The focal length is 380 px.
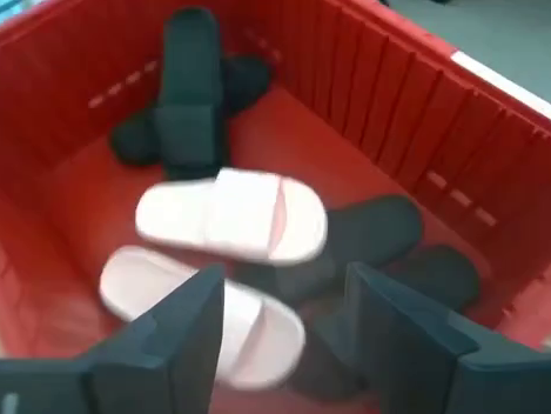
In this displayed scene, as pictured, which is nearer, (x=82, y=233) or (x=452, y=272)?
(x=452, y=272)

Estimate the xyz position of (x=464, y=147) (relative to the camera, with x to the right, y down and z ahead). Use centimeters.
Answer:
(18.7, -5.9, 38.8)

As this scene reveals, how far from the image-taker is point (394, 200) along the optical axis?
47.5 cm

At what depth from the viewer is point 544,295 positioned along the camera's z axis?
0.259 meters

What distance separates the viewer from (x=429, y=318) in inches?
2.90

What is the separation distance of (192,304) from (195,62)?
450 mm

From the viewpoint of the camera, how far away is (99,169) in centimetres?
55.2

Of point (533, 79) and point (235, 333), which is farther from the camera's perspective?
point (533, 79)

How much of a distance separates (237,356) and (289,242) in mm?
127

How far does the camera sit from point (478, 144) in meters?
0.371

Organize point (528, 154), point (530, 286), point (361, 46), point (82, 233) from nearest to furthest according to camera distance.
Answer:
point (530, 286)
point (528, 154)
point (361, 46)
point (82, 233)

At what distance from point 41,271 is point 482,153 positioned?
0.442 m

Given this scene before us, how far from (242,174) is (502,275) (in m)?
0.302

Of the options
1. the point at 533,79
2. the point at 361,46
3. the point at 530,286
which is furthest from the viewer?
the point at 533,79

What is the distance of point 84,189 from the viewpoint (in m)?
0.539

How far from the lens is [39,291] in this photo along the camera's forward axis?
12.77 inches

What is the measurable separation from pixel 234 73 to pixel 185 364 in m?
0.557

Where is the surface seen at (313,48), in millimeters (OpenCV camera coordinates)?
(46, -196, 477)

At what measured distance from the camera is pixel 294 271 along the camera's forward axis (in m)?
0.415

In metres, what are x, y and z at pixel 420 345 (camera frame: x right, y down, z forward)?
(0.026, 0.025, 0.071)

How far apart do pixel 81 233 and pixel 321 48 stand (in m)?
0.395

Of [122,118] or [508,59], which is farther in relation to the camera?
[508,59]

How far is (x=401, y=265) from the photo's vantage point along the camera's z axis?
44.4 cm
